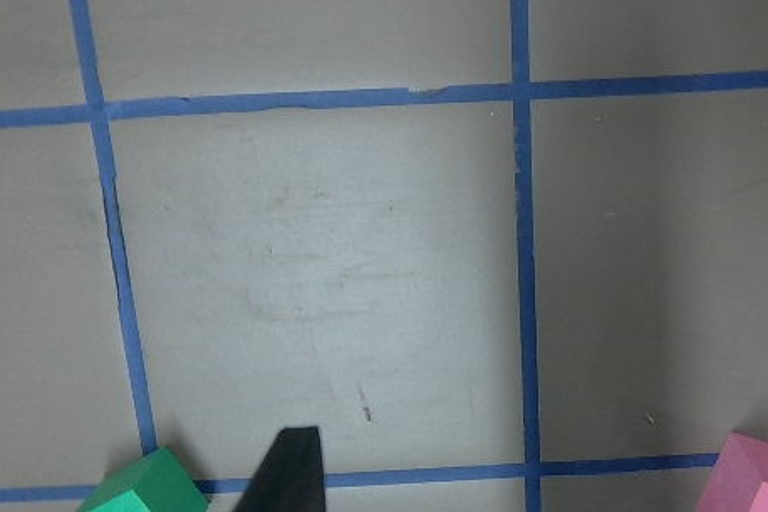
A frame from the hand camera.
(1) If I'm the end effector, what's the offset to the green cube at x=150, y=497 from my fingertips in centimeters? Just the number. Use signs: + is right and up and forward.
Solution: [-22.3, -16.4, 26.5]
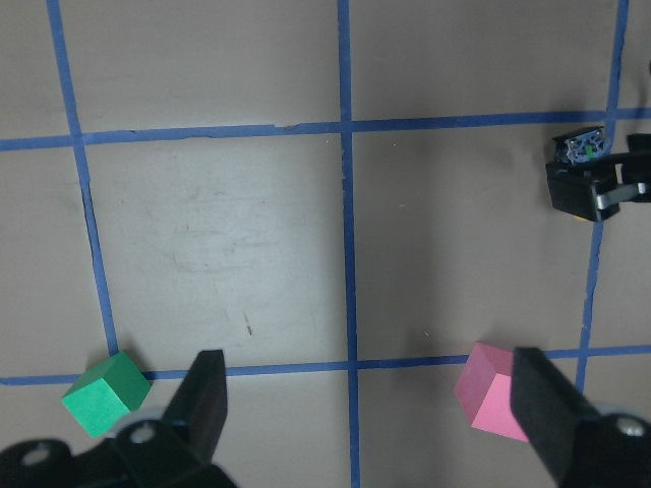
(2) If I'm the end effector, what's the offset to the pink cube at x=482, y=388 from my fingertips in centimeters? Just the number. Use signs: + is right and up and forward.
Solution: [12.2, -15.5, 26.2]
